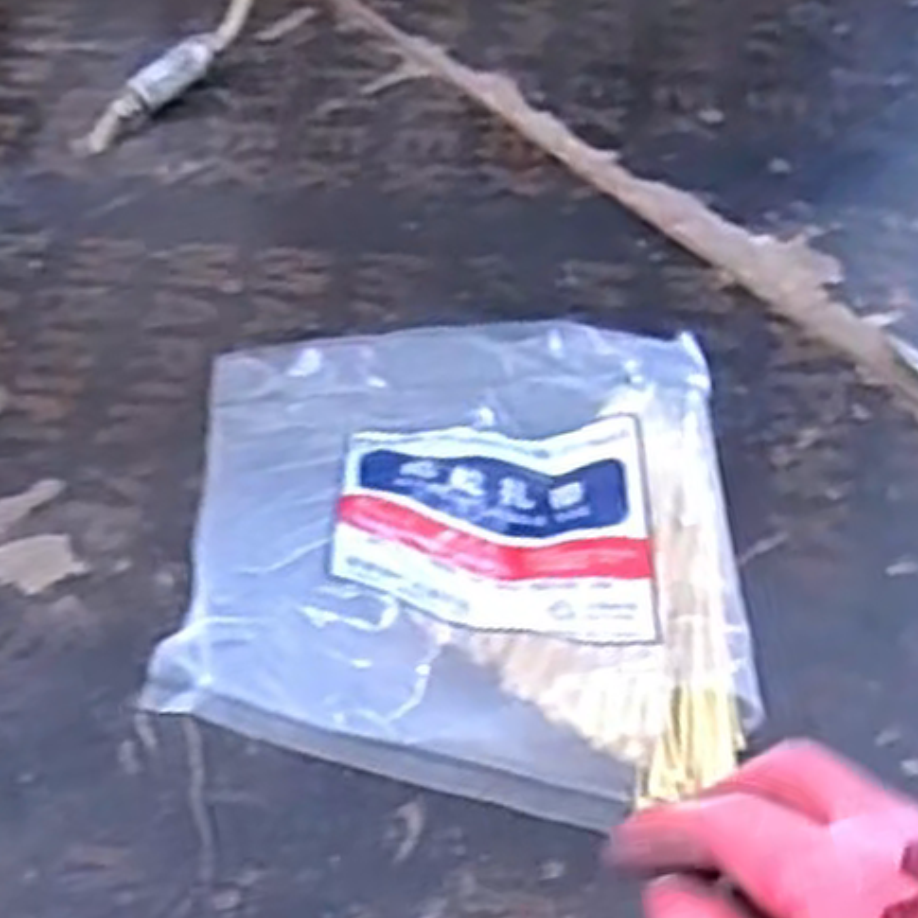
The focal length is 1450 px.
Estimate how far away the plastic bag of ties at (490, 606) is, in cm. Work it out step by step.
Edge pixels: (143, 684), (760, 688)
Physical span ≈ 22.5 cm
Span in the image = √((760 - 143)² + (688 - 684)²) = 617 px
Depth = focal length × physical span / span in the image = 1450 × 22.5 / 617 = 52.9 cm
